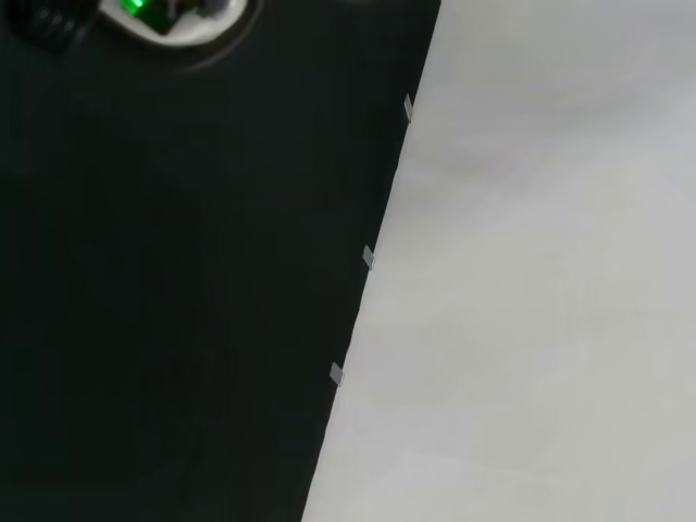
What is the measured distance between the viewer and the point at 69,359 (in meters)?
0.417

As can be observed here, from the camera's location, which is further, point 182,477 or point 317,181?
point 317,181

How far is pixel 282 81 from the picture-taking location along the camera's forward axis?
0.631m

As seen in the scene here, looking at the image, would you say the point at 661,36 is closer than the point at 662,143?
No

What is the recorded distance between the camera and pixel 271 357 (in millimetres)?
673

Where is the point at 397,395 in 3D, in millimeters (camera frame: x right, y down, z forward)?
(58, 167, 833)

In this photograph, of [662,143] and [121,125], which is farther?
[662,143]

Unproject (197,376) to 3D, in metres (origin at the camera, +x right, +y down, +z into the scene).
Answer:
(-0.128, 0.095, 0.553)

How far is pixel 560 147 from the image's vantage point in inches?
37.01

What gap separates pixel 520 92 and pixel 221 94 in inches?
23.50

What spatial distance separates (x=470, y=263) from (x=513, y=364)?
0.496ft

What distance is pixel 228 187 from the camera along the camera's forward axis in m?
0.565

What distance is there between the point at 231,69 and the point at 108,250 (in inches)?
7.74

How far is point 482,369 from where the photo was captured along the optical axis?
82.2 cm

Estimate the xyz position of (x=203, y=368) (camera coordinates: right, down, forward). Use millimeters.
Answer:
(-124, 89, 560)

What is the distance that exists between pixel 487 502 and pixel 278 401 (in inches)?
10.42

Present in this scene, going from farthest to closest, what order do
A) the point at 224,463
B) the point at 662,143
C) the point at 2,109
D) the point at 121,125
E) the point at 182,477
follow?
the point at 662,143, the point at 224,463, the point at 182,477, the point at 121,125, the point at 2,109

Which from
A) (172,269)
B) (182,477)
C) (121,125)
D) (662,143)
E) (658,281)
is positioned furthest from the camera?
(662,143)

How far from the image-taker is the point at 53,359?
40.5 centimetres

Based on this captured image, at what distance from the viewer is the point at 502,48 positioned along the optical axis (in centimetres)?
104.7

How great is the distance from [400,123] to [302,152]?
0.332 m

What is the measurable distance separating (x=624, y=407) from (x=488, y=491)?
18.1 cm

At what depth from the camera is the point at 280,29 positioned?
616 millimetres
